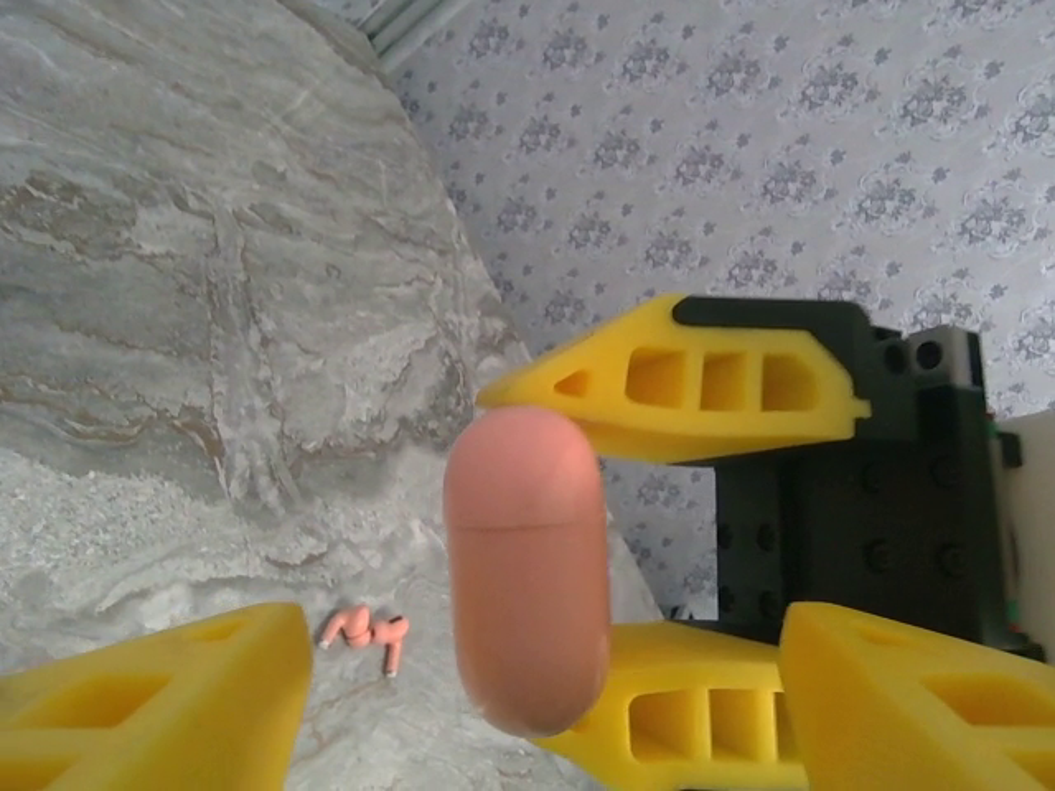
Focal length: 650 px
gripper opening for the case	0.020 m
physical length of the case	0.042 m
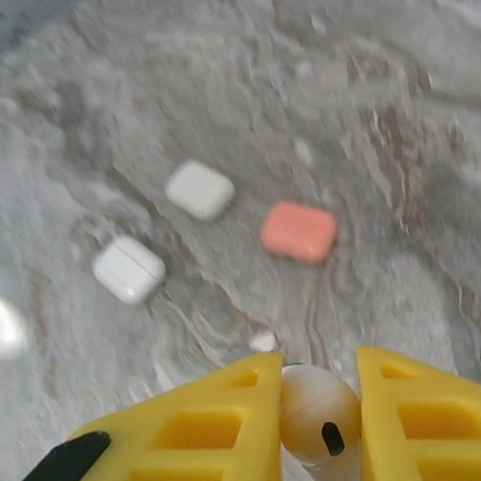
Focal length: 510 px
gripper opening for the salmon case	0.059 m
